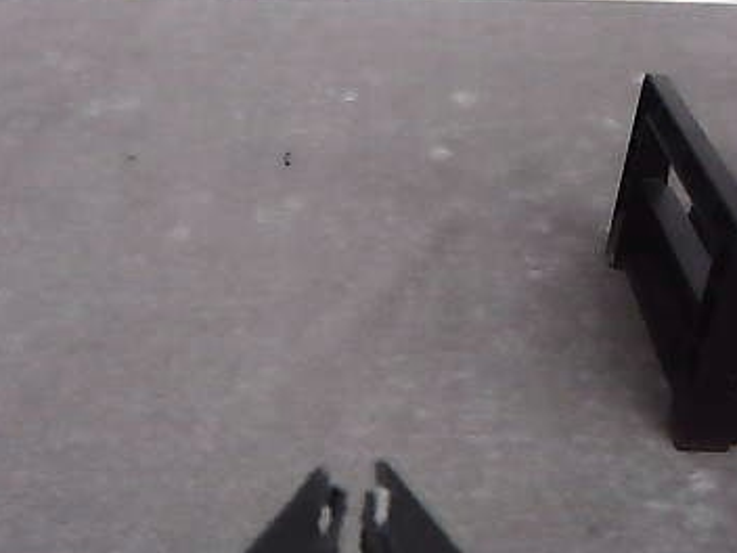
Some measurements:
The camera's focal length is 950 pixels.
Question: How far away from the viewer does the spot at (315, 220) sit? (in millimetres)
Answer: 421

Question: Figure out whether the spot at (654, 177) or the spot at (30, 388) is nearer the camera.
Answer: spot at (30, 388)

Question: The spot at (231, 158) nearer to the lens than the spot at (199, 547)? (Y/N)
Answer: N.

